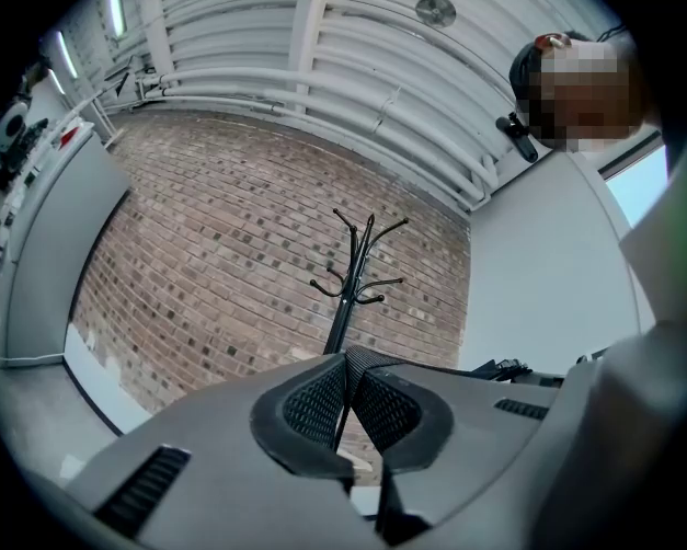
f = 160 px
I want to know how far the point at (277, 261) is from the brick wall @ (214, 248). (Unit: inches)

13.8 inches

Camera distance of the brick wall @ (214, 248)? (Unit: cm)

72.0 centimeters

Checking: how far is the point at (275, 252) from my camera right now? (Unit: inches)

31.6 inches

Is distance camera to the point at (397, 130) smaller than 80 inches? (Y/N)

Y

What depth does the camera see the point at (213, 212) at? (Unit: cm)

75.6 centimeters

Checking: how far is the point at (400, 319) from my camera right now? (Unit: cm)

89.3 centimeters

